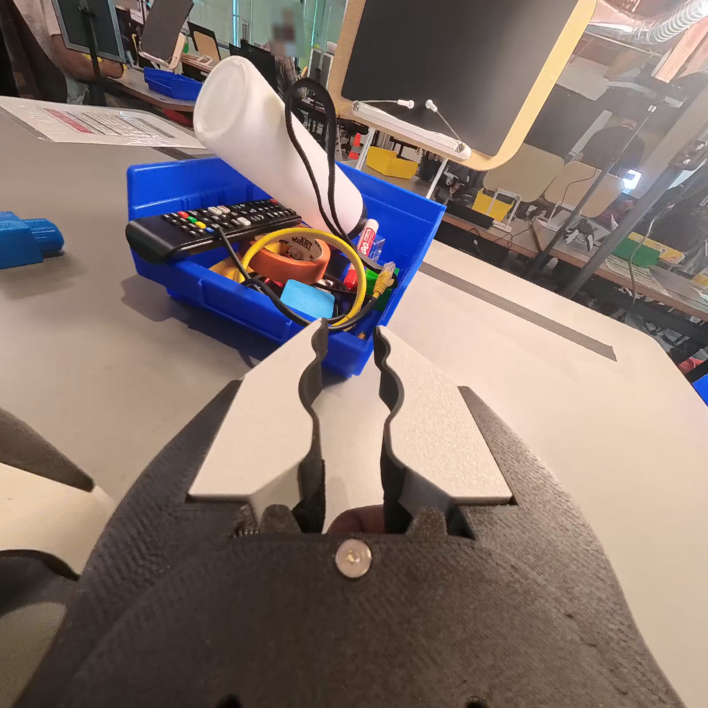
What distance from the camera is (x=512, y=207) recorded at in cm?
166.0

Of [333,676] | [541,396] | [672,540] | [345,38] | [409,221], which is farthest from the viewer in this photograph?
[345,38]

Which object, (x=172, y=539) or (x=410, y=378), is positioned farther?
(x=410, y=378)

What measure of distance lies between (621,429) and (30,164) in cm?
76.8

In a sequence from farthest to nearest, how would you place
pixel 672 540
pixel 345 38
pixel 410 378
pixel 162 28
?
pixel 162 28 > pixel 345 38 > pixel 672 540 > pixel 410 378

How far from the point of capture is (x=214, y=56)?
150.61 inches

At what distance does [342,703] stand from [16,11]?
2509 mm

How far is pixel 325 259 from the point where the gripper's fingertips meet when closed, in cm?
19.4

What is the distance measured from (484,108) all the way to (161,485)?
594mm

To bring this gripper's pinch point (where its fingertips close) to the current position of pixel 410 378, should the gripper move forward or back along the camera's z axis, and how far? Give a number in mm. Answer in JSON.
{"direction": "back", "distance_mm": 55}

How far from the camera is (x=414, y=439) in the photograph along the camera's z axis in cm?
7.7

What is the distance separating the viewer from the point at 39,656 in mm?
112

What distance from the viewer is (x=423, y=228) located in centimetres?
41.5

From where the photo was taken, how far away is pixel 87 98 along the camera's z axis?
1.618 m

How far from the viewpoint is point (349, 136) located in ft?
14.269

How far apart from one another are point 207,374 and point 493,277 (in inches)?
20.61

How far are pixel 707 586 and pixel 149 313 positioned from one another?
471 mm

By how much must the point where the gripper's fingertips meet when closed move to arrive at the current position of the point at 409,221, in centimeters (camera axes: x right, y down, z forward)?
(7.9, -17.0, 26.5)

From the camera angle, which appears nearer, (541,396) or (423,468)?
(423,468)

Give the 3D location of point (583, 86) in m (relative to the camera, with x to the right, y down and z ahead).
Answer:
(2.923, -3.401, 3.776)

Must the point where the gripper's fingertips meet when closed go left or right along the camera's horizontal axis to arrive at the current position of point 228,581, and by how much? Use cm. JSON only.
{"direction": "left", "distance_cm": 1.8}

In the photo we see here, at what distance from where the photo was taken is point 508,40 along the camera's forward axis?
0.412 meters

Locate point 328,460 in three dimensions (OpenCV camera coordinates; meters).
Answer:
(-0.017, 0.072, 0.202)

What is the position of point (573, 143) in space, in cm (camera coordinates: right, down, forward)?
(103.1, -98.7, 139.7)

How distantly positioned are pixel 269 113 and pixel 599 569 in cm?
31.4

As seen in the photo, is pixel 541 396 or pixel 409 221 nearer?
pixel 541 396

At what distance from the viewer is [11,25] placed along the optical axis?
51.73 inches
